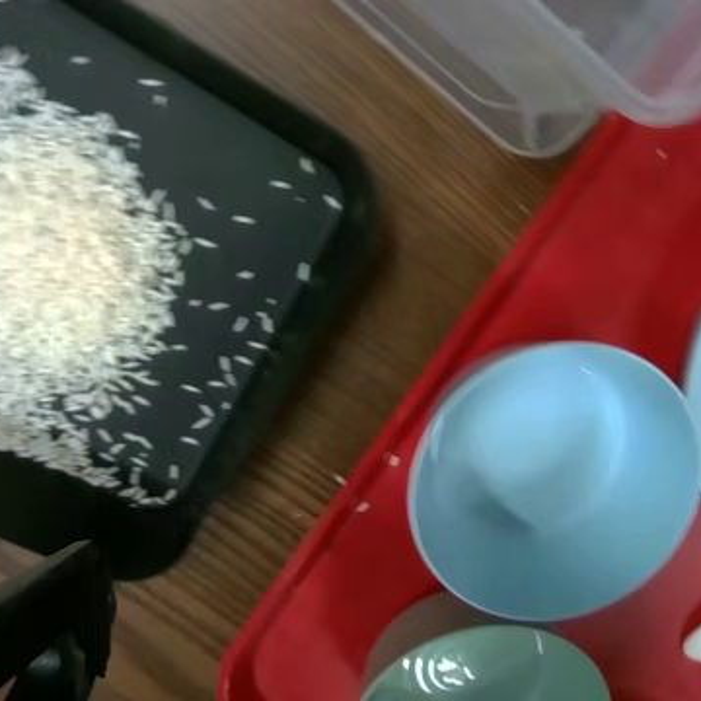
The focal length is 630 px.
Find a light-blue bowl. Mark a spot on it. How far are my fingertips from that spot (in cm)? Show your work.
Where the fingertips would meet: pixel (417, 576), depth ≈ 9.5 cm
Light-blue bowl: pixel (553, 479), depth ≈ 29.7 cm
Ahead = object depth − fingertip depth = 29.7 − 9.5 = 20.2 cm
Right of the fingertips ≈ 6.2 cm
Down from the fingertips ≈ 2.6 cm
Total distance = √(ahead² + right² + down²) = √(20.2² + 6.2² + 2.6²) = 21.3 cm
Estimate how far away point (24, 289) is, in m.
0.239
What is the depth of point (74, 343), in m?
0.249
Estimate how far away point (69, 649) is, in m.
0.084
